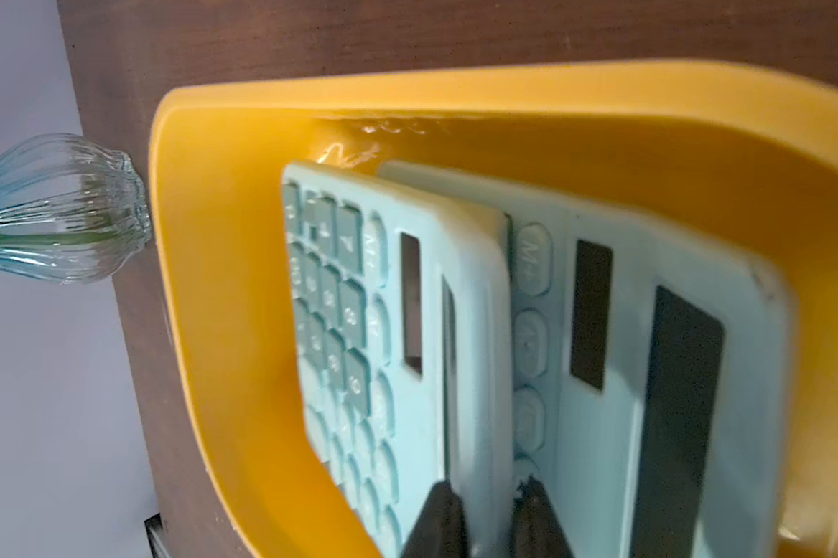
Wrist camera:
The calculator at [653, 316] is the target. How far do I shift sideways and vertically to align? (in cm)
right: 3.1, then up: 3.6
